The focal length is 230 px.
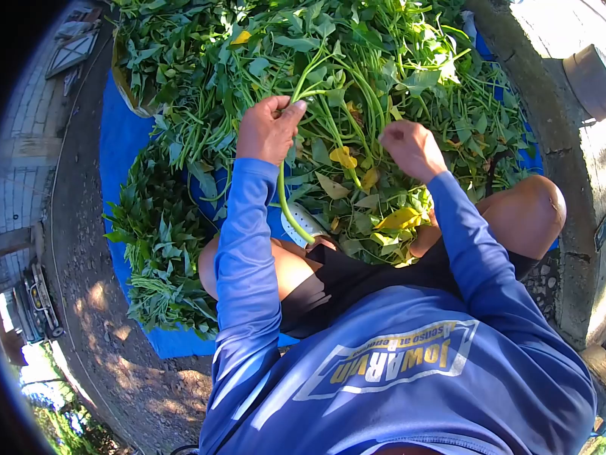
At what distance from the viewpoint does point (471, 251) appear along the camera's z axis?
28.1 centimetres

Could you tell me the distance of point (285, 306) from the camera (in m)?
0.42

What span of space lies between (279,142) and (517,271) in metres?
0.44

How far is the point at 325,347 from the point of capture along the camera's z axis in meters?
0.26

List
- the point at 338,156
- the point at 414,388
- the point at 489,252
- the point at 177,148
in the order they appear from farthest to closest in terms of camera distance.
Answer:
the point at 177,148 > the point at 338,156 > the point at 489,252 > the point at 414,388

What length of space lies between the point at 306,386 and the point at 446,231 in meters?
0.30

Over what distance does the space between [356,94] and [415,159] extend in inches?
10.18

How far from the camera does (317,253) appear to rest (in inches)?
20.87

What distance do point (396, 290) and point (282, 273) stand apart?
0.20 metres

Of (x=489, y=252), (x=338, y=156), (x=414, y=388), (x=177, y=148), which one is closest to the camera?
(x=414, y=388)

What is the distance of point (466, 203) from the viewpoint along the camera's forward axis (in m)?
0.29

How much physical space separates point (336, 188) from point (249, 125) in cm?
41.0

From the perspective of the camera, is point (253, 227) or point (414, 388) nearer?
point (414, 388)

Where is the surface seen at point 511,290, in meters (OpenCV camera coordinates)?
(0.287, 0.089, 0.220)

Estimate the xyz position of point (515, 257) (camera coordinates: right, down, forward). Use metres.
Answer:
(0.355, 0.049, 0.270)

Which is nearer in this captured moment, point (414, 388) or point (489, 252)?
point (414, 388)

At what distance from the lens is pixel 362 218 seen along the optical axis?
26.28 inches

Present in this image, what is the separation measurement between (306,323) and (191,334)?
2.608 ft

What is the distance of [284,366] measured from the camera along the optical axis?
254mm

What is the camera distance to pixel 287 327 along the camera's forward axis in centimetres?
43.1

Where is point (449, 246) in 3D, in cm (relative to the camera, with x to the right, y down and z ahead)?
(23.3, 2.9, 32.1)

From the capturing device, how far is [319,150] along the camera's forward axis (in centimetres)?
57.7
